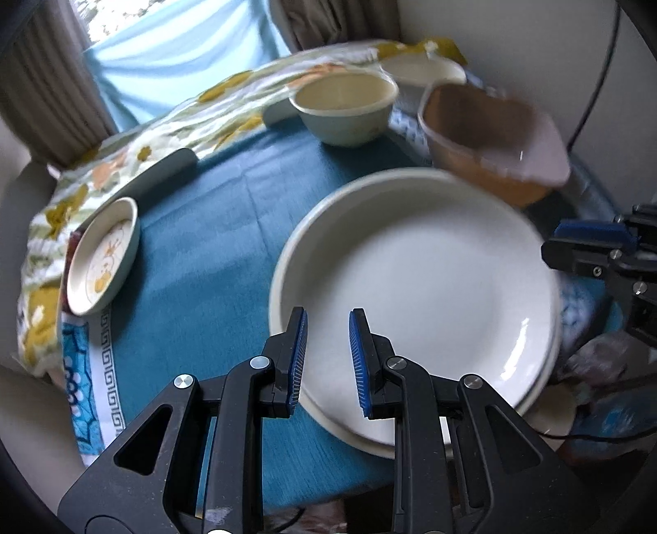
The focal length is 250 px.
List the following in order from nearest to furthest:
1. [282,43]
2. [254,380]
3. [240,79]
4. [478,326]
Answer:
[254,380] → [478,326] → [240,79] → [282,43]

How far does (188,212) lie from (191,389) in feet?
0.87

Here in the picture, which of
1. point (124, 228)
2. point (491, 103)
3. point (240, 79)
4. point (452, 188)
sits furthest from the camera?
point (240, 79)

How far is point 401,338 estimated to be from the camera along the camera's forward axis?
156 mm

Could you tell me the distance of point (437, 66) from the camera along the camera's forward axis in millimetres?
277

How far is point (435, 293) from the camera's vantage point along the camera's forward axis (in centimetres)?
16.7

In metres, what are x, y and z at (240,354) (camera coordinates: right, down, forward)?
(-0.071, 0.081, 0.181)

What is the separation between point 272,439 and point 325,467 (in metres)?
0.04

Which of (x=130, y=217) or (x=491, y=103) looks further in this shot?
(x=130, y=217)

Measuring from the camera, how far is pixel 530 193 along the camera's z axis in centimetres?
15.2

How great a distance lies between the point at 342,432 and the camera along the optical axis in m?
0.11

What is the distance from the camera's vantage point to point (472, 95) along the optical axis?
219mm

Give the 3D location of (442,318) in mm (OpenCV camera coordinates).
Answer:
(79, 45, 158)

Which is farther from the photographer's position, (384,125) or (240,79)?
(240,79)

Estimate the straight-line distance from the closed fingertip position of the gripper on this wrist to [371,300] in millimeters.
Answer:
49

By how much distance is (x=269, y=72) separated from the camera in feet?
2.73

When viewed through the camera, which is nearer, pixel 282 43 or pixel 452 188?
pixel 452 188

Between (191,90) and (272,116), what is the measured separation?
1157mm

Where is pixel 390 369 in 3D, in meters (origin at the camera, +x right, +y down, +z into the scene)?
(0.021, 0.039, 0.076)

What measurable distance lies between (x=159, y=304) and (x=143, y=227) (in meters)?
0.14

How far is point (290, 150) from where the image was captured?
291mm

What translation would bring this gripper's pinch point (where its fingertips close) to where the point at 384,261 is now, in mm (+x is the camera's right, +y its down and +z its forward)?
(41, -28, 52)

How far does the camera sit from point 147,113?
947mm

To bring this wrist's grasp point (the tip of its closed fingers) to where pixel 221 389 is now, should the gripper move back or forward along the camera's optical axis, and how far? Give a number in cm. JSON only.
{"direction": "back", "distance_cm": 6.2}

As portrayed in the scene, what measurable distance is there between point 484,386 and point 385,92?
30.2 cm

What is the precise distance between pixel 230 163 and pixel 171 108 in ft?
3.86

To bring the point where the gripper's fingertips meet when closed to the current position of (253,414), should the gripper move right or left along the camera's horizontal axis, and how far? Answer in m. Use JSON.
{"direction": "left", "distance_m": 0.020}
